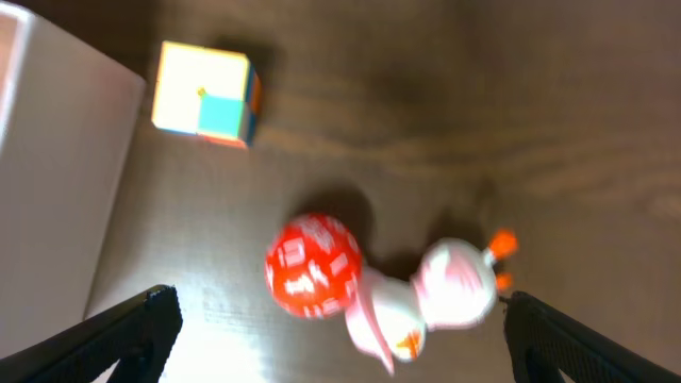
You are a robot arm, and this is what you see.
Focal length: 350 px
Query: how far r the fingers from the colourful cube at pixel x=206, y=99
A) 159 millimeters
B) 741 millimeters
C) 344 millimeters
D) 74 millimeters
Result: A
Query: Sideways move to line up with the red ball at pixel x=313, y=262, please.
Result: Left: 14 millimeters.
Query: Would the gripper still be short of the red ball at pixel x=313, y=262 after advancing 39 millimeters in the direction it points?
A) Yes
B) No
Result: A
